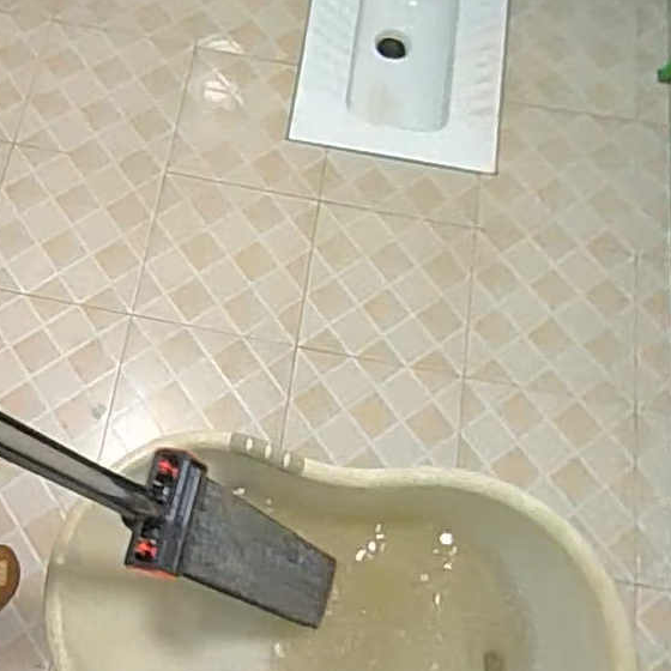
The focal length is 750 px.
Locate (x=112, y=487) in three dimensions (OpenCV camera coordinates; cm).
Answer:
(-22.3, 15.2, 72.1)

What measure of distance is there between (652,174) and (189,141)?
2.989 feet

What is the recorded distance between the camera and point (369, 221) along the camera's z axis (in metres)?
1.504

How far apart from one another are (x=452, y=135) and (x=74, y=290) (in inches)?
32.20

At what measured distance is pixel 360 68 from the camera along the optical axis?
1.676 meters

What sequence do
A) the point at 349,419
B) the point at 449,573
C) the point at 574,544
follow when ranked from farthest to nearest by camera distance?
the point at 349,419
the point at 449,573
the point at 574,544

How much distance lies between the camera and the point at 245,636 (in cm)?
109.7

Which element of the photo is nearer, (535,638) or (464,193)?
(535,638)

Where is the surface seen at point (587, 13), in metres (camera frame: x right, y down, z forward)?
(0.525, -0.693, 1.773)

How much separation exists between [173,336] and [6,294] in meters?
0.316

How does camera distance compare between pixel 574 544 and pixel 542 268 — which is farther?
pixel 542 268

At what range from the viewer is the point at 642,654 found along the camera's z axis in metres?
1.309

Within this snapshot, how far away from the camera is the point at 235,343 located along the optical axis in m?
1.357

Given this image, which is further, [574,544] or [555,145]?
[555,145]

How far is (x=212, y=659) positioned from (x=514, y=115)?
3.966ft

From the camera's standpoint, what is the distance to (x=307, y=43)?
162.8cm

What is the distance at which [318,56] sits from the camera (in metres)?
1.629

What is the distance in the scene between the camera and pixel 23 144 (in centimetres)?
139.6

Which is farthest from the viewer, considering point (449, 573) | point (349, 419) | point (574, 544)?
point (349, 419)

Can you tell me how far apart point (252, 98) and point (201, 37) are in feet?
0.566

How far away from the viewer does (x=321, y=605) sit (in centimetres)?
114.7

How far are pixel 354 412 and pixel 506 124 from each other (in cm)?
69.9

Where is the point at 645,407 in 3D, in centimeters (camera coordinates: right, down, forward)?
(53.4, 13.2, 147.0)
